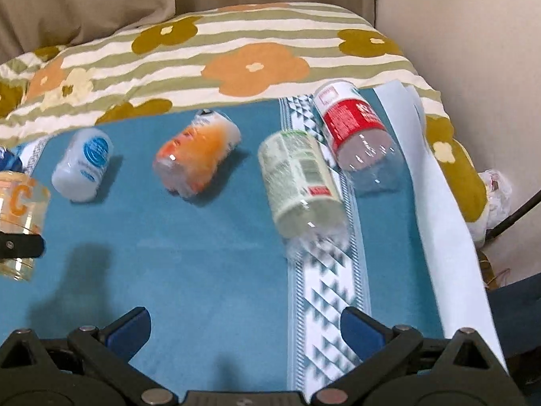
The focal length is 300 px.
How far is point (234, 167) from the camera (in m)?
0.319
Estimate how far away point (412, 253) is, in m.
0.245
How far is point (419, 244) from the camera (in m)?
0.247
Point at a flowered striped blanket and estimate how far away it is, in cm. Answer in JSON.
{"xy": [199, 62], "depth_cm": 75.1}
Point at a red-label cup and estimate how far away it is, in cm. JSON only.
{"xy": [354, 126], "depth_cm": 25.5}
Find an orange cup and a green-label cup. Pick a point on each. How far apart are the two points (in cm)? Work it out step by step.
Orange cup: pixel (197, 154), depth ≈ 27.0 cm
Green-label cup: pixel (298, 186), depth ≈ 22.5 cm
Offset in the image plane ≈ 9.4 cm
Depth offset = 27.0 - 22.5 = 4.5 cm
Straight-line distance = √(offset in the image plane² + depth offset²) = √(9.4² + 4.5²) = 10.4 cm
